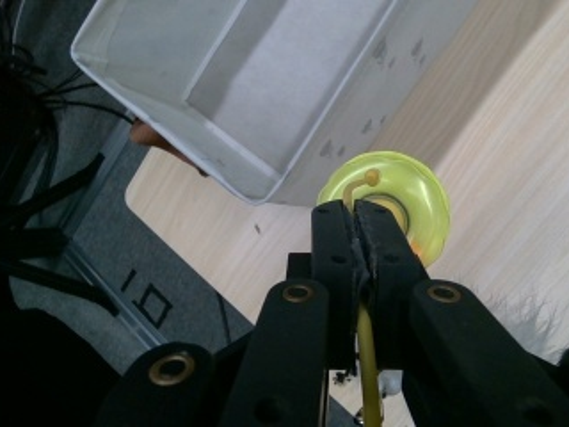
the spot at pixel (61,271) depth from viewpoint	1.539 meters
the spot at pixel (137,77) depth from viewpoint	0.486 meters
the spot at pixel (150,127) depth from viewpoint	0.386 meters
